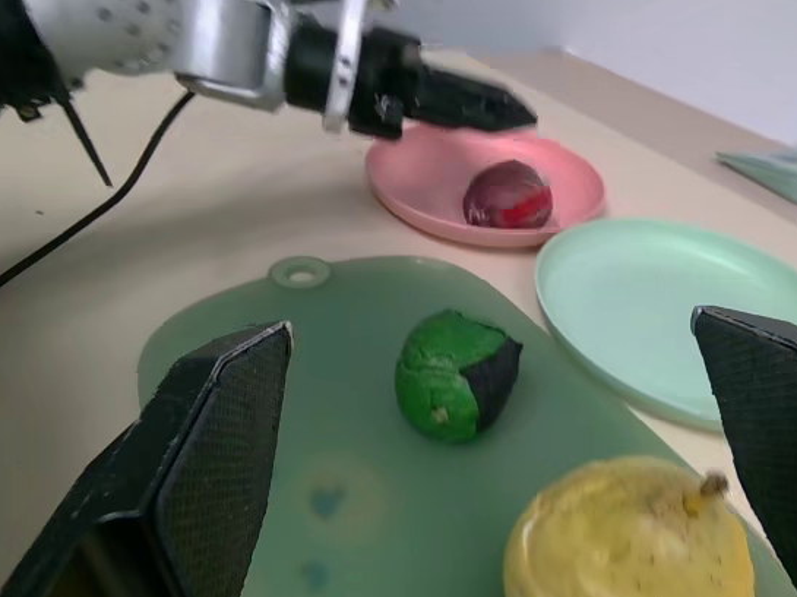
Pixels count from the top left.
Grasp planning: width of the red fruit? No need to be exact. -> 6 cm
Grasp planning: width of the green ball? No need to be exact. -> 5 cm
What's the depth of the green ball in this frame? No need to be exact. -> 24 cm
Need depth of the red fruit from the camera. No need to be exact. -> 39 cm
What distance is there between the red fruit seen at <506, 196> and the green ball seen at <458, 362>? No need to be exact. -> 18 cm
